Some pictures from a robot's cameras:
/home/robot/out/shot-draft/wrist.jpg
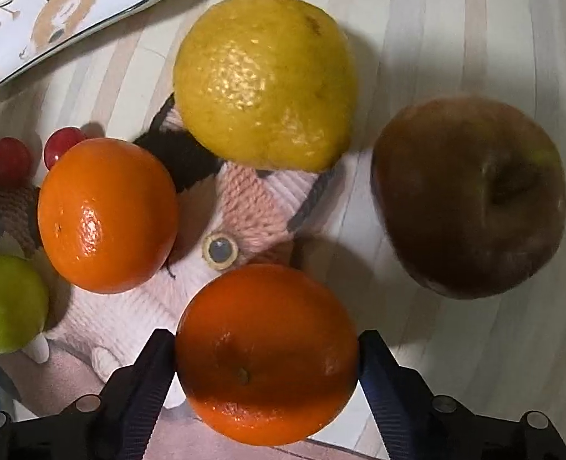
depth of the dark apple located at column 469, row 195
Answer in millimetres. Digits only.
76
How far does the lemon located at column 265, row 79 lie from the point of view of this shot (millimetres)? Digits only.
83
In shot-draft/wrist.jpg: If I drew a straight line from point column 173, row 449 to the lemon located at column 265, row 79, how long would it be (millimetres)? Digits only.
172
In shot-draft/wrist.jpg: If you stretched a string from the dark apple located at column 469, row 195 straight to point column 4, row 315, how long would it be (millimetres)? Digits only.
195
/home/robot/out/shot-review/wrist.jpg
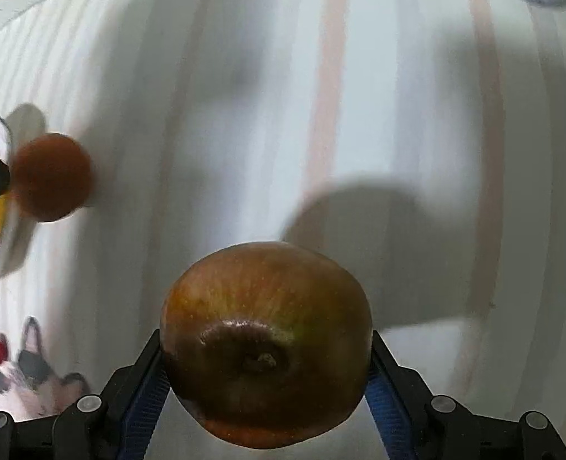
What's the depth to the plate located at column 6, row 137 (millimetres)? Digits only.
197
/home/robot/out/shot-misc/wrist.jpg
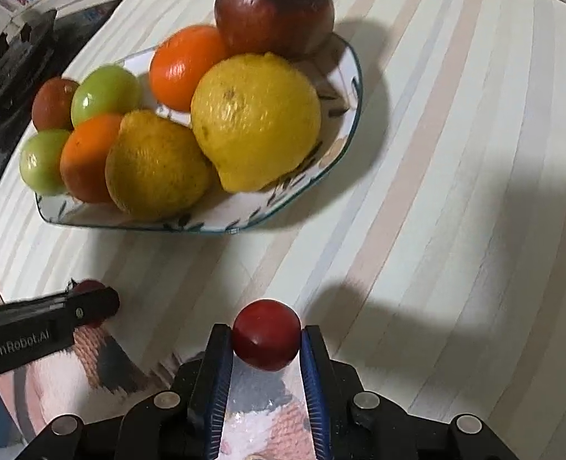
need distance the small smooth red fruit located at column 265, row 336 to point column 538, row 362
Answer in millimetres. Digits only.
131
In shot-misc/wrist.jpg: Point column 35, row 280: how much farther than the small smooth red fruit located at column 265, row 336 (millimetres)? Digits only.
133
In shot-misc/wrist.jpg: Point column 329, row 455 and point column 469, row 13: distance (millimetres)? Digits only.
284
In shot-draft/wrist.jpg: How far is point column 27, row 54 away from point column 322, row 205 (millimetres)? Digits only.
218
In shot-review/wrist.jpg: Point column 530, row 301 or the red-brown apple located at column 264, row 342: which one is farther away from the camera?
point column 530, row 301
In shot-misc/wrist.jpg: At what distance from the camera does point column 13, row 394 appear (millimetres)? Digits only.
220
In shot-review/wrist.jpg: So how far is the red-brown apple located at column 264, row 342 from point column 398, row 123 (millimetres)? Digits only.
119
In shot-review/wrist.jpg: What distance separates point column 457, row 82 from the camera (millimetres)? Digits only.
142
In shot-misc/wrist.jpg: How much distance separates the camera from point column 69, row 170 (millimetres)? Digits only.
187
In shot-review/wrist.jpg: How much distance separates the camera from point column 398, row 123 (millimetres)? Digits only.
149
